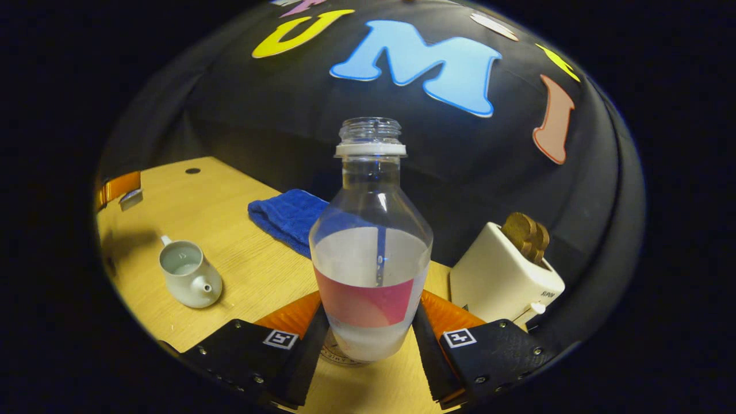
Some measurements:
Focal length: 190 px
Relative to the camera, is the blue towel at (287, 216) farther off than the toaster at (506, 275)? Yes
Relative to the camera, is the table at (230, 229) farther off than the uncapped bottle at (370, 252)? Yes
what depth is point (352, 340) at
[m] Around 0.095 meters.
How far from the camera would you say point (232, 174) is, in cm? Looks like 44.9 centimeters.
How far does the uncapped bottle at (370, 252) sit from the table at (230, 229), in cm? About 31.0 centimeters.
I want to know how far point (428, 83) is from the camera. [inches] 10.3 inches.
